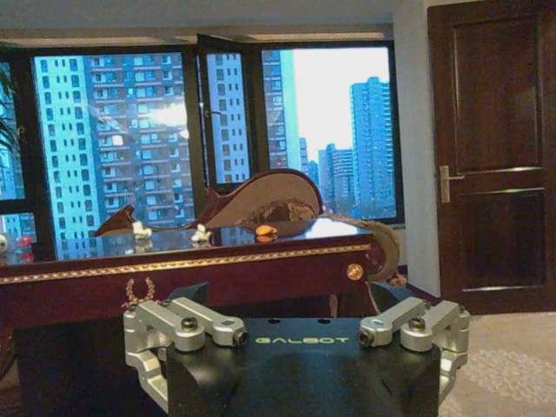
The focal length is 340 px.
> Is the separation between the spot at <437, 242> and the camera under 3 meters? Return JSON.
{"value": true}
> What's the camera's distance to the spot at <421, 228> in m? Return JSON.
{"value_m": 2.27}
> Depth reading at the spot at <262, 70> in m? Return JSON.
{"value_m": 2.69}
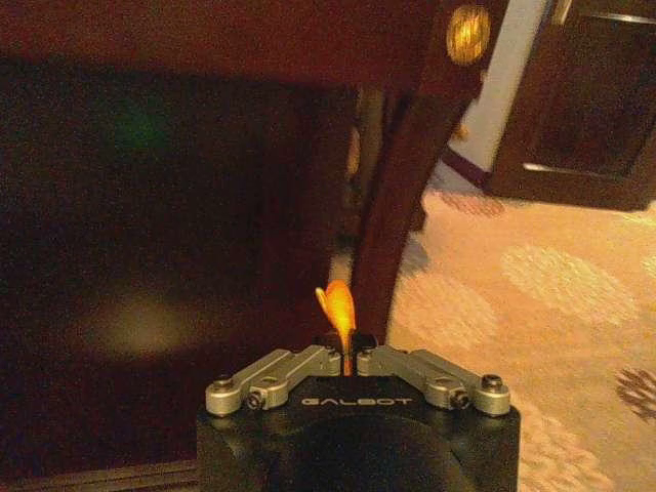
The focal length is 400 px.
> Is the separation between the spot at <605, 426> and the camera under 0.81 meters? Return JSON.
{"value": false}
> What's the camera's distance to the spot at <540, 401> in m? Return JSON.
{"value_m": 1.09}
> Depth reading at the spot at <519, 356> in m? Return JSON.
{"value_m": 1.23}
